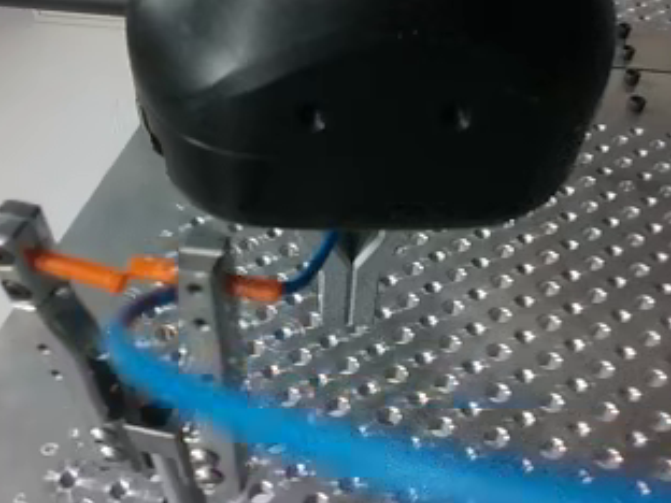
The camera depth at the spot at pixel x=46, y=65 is 18.3 inches.
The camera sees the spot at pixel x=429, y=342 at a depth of 10.9 inches.
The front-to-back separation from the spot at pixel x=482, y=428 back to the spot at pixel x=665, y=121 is 5.5 inches.
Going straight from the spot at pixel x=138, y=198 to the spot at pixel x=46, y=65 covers 7.7 inches.
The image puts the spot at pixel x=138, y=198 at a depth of 13.3 inches.
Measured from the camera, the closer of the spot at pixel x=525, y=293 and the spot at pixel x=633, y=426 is the spot at pixel x=633, y=426.
